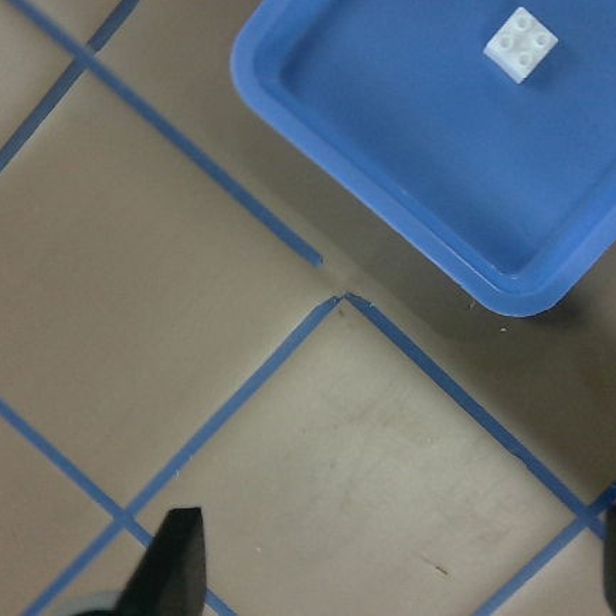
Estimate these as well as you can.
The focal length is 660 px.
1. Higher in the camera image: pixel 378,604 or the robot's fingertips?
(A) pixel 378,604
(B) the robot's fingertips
B
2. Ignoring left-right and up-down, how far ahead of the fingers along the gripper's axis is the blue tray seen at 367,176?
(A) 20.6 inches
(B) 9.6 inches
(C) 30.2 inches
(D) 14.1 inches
B
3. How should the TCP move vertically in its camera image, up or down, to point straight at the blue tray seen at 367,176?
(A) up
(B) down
A
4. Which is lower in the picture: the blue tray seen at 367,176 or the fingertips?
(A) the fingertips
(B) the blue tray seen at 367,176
A
